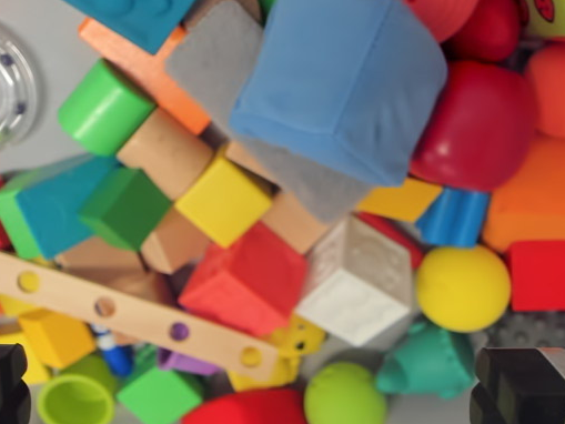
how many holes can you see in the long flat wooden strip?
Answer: four holes
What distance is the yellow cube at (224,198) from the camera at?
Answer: 347 millimetres.
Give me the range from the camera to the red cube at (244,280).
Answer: 344 millimetres.
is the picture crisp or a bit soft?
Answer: a bit soft and blurry
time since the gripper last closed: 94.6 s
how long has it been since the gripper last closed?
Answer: it's been 94.6 seconds since the gripper last closed.
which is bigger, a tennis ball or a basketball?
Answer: a basketball
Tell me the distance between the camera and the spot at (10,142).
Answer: 364 millimetres.
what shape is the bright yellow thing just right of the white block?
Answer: it's round, like a ball.
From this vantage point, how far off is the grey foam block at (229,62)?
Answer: 288 millimetres.
